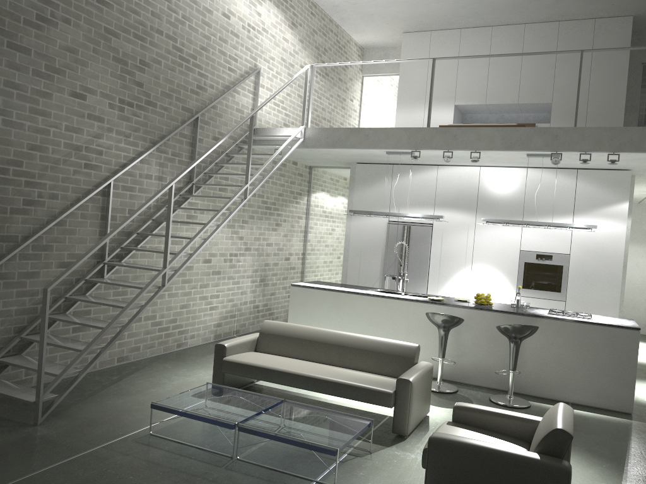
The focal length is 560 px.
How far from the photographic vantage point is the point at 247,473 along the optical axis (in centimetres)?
399

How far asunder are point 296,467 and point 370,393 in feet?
3.57

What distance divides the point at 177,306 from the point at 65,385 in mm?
2023

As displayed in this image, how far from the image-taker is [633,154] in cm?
675

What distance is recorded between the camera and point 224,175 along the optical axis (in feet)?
25.1

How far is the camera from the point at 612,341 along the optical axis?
6.32m

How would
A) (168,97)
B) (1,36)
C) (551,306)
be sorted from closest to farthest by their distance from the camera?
(1,36) < (168,97) < (551,306)

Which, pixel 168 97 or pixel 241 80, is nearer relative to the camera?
pixel 168 97

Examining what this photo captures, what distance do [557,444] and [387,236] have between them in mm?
6180

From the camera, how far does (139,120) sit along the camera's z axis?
6.56 metres

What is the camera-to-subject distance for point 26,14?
5163 mm

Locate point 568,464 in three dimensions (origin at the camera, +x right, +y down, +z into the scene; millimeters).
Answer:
(1421, 1293, 3245)

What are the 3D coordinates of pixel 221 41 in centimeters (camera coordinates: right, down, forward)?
(-143, -283, 789)

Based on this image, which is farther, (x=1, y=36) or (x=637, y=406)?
(x=637, y=406)

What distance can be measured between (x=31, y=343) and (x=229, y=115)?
424 cm

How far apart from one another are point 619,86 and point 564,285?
4.15m

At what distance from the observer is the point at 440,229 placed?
29.7 ft

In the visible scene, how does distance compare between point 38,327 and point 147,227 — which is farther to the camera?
point 147,227

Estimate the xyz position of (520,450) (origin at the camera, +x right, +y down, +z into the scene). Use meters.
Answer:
(1.20, 1.26, 3.38)

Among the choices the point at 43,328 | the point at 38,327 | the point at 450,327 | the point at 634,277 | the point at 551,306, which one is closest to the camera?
the point at 43,328

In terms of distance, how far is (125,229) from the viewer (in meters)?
6.51

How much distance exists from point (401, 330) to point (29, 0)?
5505 millimetres

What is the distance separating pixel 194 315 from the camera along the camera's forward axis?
7840 millimetres
